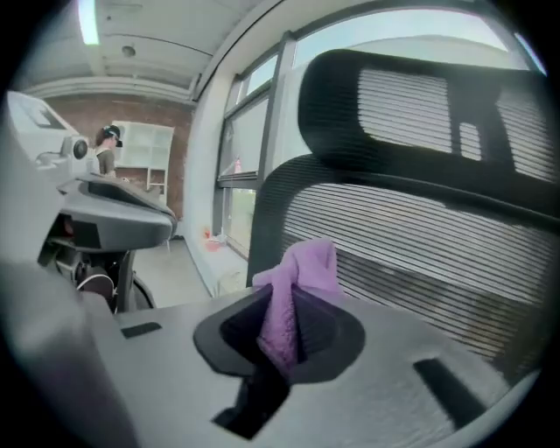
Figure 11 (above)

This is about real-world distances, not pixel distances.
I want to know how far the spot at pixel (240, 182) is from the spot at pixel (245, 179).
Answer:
3.9 in
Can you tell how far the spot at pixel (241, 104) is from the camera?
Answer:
42.2 in
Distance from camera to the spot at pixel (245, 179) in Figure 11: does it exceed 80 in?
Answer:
no
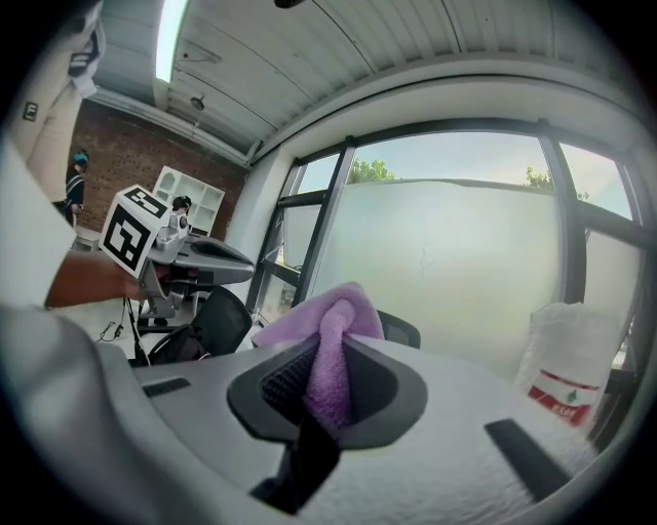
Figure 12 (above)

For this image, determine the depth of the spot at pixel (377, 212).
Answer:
43.6 in
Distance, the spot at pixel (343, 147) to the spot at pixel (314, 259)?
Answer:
47.0 in
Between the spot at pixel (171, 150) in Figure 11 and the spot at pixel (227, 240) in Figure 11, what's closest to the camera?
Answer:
the spot at pixel (227, 240) in Figure 11
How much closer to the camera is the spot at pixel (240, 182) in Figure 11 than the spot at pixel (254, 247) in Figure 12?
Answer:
30.6 in
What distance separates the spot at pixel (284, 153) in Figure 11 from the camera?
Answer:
32.9 in
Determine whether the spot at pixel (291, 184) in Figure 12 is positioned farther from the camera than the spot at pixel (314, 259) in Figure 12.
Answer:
yes
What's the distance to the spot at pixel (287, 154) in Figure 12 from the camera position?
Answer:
75.2 in
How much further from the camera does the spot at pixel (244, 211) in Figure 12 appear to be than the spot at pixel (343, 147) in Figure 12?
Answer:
24.7 in
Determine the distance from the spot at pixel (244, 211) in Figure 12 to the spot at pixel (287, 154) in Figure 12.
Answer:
40.4 in
